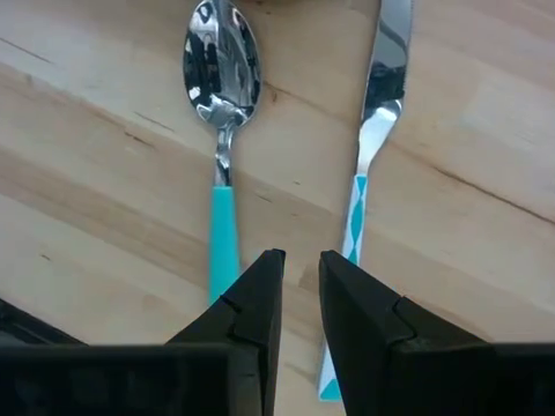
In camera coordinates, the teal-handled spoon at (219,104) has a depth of 0.178 m.
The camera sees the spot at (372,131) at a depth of 0.178 m.
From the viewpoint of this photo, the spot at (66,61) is 0.199 m away.
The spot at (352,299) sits 0.079 m from the camera.
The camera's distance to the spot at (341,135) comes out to 0.182 m.
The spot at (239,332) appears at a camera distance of 0.062 m.
